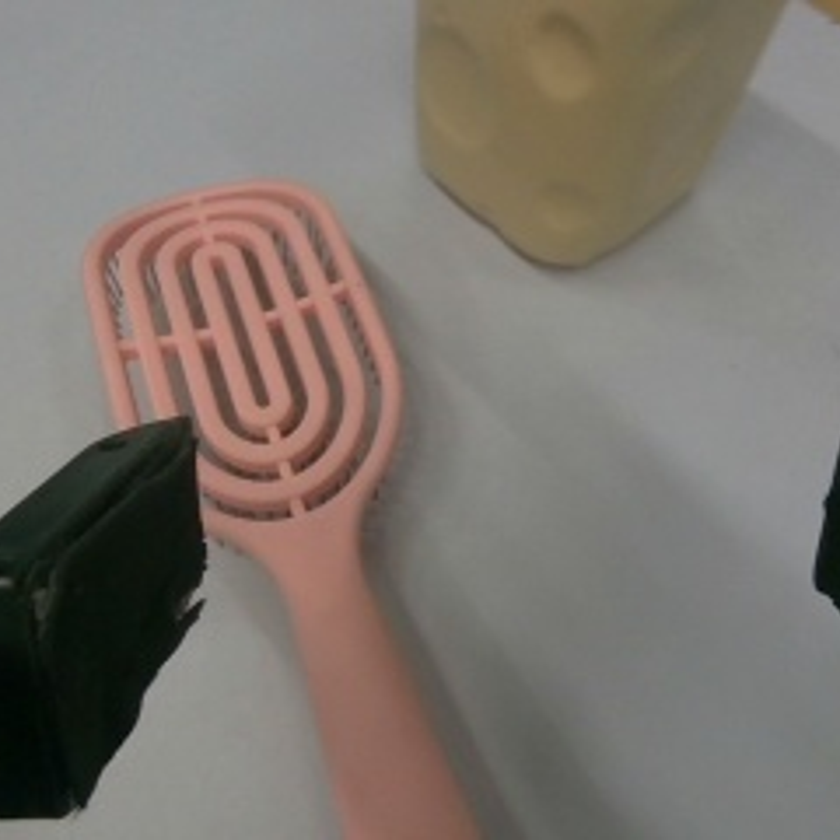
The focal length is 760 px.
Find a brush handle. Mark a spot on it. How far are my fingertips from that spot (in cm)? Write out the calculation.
Where the fingertips would meet: at (493, 463), depth ≈ 11.2 cm
Brush handle: at (393, 785), depth ≈ 15.8 cm
Forward = object depth - fingertip depth = 15.8 - 11.2 = 4.6 cm
Right of the fingertips ≈ -1.7 cm
Down from the fingertips ≈ 7.0 cm
Straight-line distance = sqrt(forward^2 + right^2 + down^2) = sqrt(4.6^2 + (-1.7)^2 + 7.0^2) = 8.5 cm
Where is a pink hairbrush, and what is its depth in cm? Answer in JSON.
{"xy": [239, 334], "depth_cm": 21.0}
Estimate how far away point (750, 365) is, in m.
0.242
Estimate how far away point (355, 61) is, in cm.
30.0
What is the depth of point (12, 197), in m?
0.263
